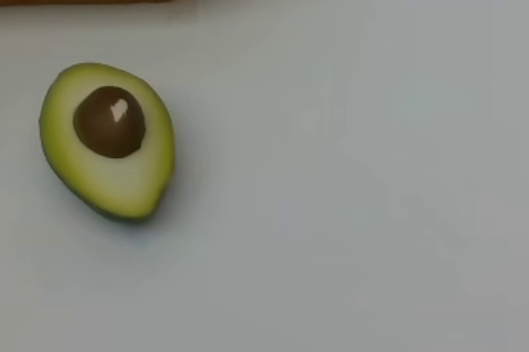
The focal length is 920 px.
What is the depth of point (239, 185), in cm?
46.8
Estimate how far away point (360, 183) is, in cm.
46.4
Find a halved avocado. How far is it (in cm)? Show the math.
Location: (108, 134)
Edge pixels: (42, 111), (172, 169)
Apparent span = sqrt((172 - 42)^2 + (169 - 111)^2) = 142 px
True span ≈ 7.0 cm
Distance from the camera = focal length * true span / apparent span = 920 * 7.0 / 142 = 45.4 cm
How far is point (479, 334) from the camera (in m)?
0.40
